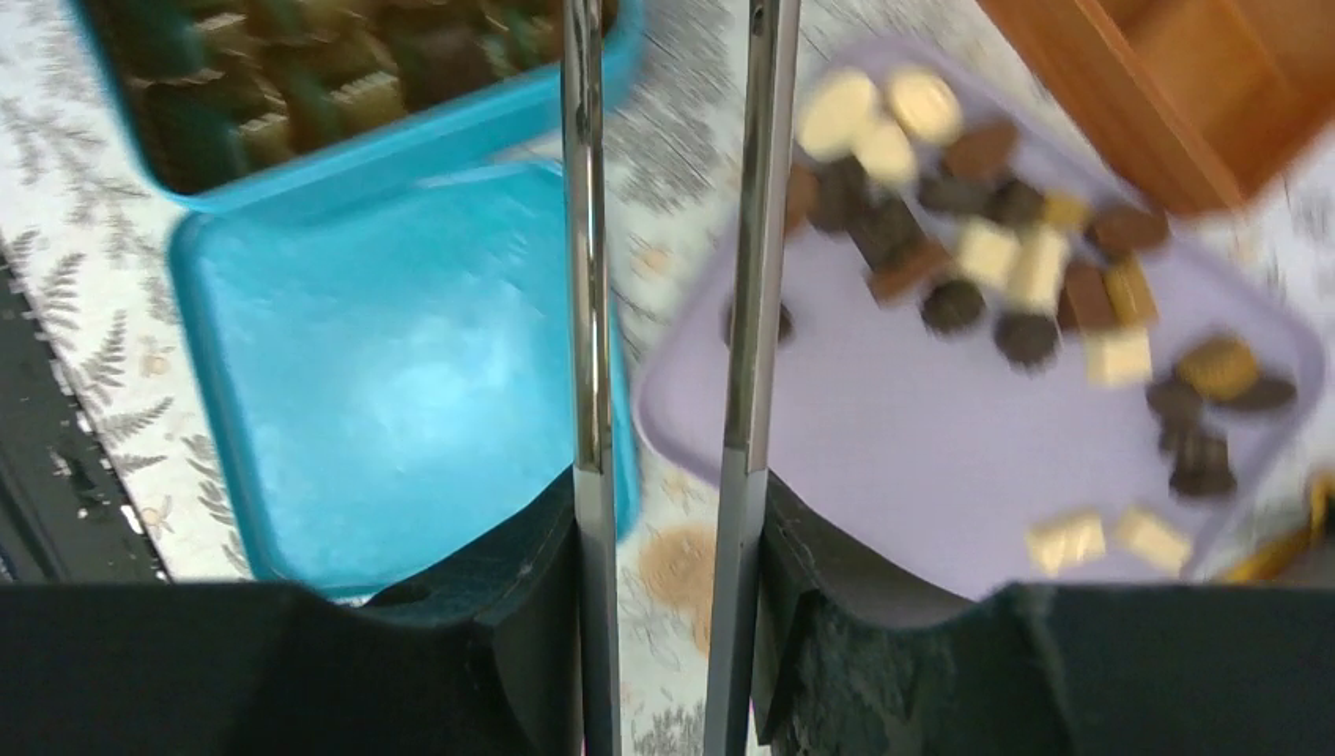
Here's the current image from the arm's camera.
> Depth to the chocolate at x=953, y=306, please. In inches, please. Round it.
12
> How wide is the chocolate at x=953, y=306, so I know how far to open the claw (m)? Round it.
0.03
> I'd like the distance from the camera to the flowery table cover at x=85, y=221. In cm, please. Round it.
29
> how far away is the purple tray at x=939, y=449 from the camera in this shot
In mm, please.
340
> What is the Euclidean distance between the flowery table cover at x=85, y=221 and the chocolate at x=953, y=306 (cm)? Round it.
39
